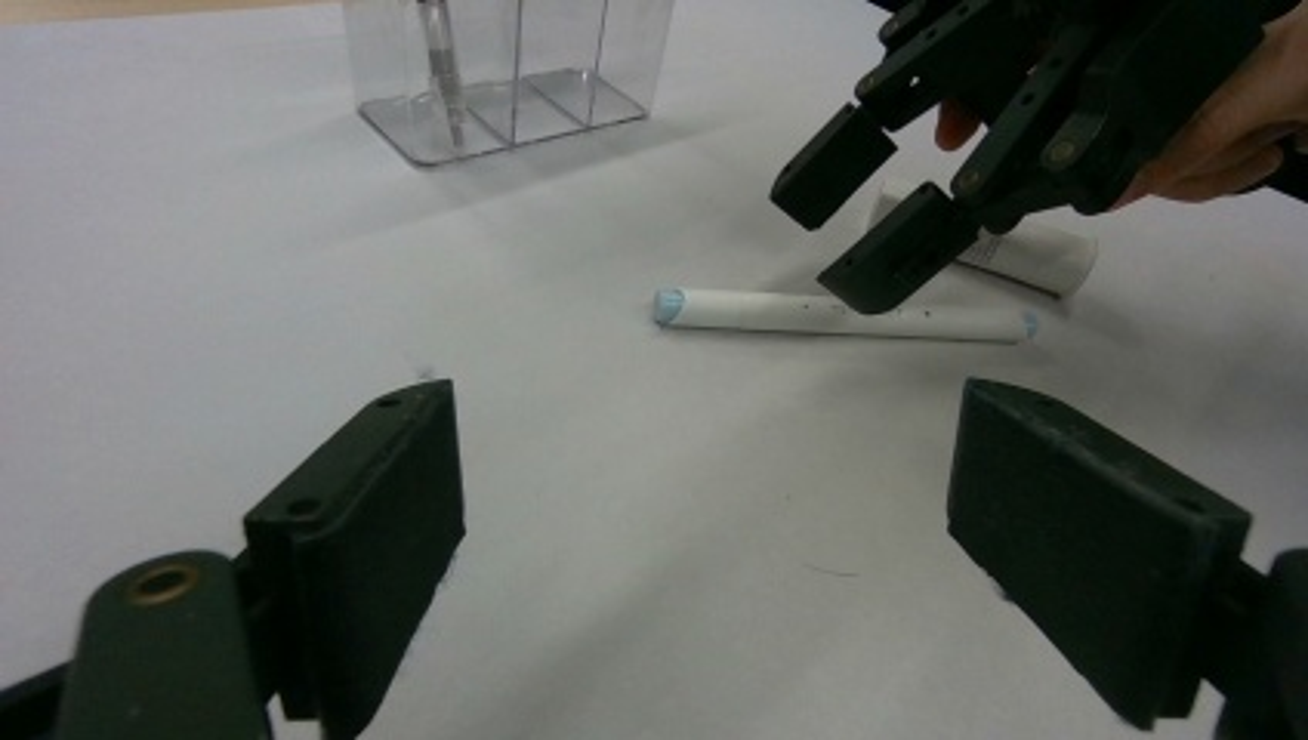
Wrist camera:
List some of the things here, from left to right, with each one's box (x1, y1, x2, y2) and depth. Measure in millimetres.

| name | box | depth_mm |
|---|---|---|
| clear plastic organizer | [342, 0, 673, 166] | 245 |
| silver pen | [416, 0, 466, 148] | 247 |
| white marker | [654, 290, 1037, 342] | 223 |

